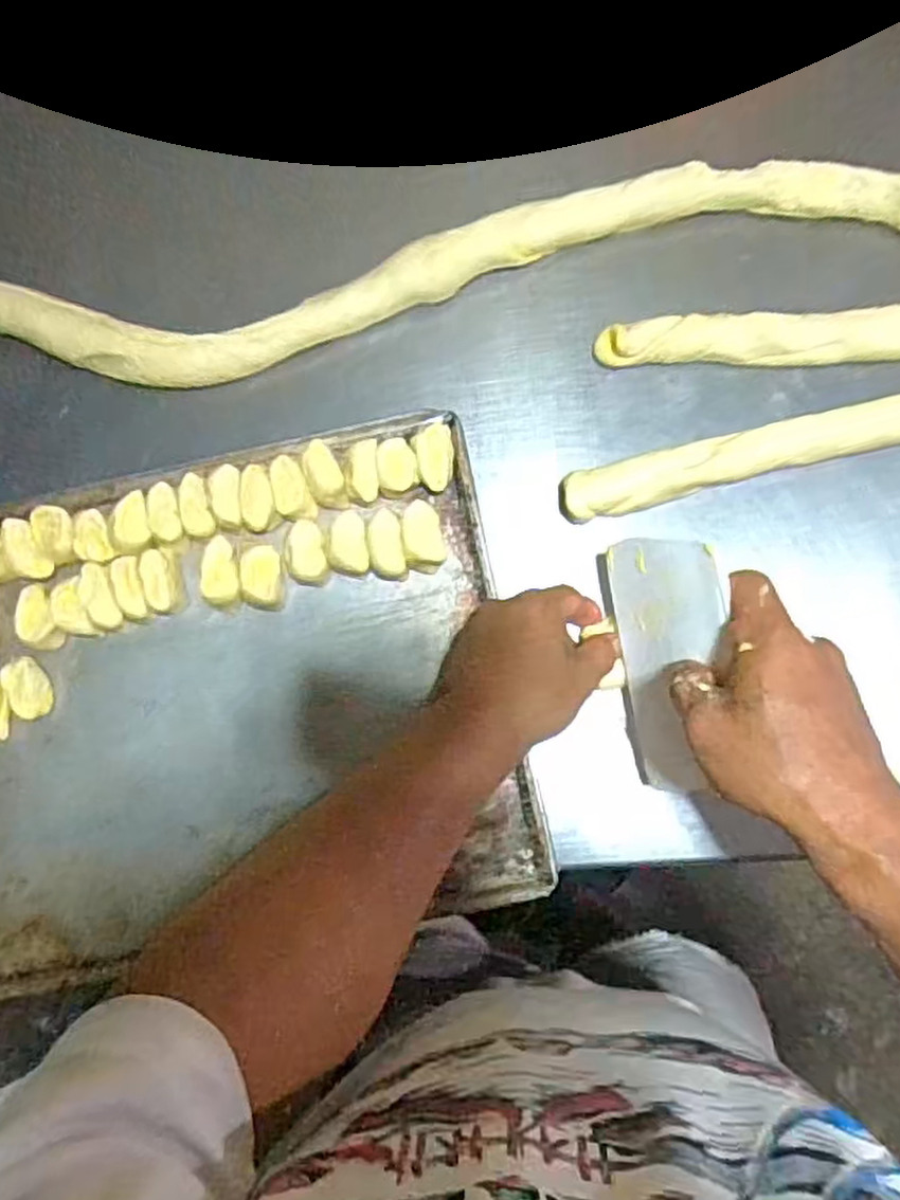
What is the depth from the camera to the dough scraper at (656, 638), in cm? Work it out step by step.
Edges: (657, 539), (696, 791)
Actual span across the line of sight ≈ 14.7 cm
Span in pixels = √((696 − 657)² + (791 − 539)²) = 255 px
Focal length ≈ 760 px
Depth = focal length × actual span / span in pixels = 760 × 14.7 / 255 = 43.8 cm
